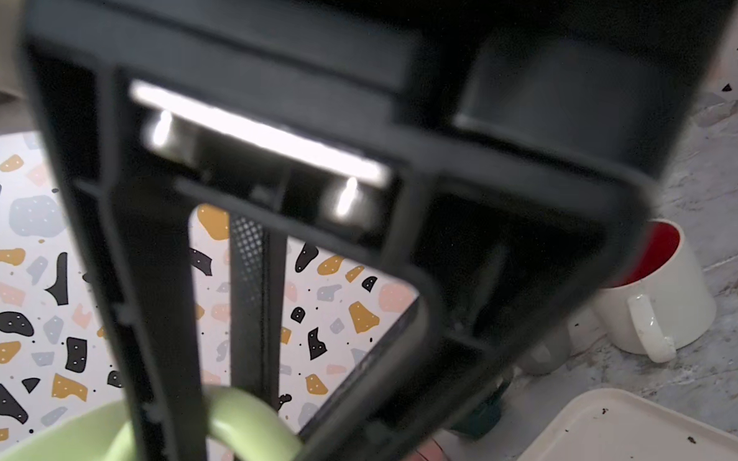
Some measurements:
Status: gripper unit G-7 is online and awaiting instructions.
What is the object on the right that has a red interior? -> It is a white mug.
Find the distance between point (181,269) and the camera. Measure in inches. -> Seen from the camera, point (181,269) lies at a depth of 2.3 inches.
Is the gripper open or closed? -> It is not clear
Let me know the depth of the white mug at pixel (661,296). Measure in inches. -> The camera is separated from the white mug at pixel (661,296) by 13.8 inches.
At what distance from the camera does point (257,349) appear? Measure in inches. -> Measured from the camera, point (257,349) is 3.6 inches away.
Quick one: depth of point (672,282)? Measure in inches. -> The scene depth at point (672,282) is 13.7 inches.
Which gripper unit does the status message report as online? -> G-7
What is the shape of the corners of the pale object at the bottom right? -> Rounded
